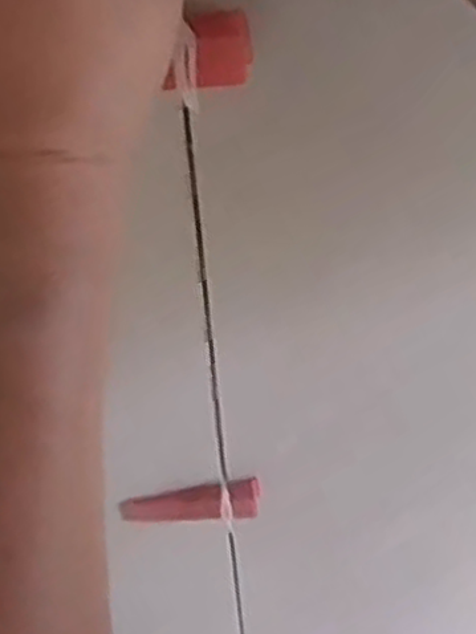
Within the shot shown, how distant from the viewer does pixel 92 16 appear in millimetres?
183

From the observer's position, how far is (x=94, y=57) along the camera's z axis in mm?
185

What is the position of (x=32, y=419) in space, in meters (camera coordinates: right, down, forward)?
(-0.040, 0.021, 0.178)

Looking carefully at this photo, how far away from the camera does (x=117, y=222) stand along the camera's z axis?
19.2 cm

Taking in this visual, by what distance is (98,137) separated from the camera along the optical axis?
0.187 m

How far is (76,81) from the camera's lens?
0.182m

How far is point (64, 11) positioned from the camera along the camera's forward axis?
0.180 m

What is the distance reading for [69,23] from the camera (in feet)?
0.591

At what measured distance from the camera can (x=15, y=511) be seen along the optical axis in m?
0.178

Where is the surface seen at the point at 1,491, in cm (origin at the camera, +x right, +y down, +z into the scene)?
(-4.6, 3.5, 17.6)

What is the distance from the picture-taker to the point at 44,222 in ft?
0.582
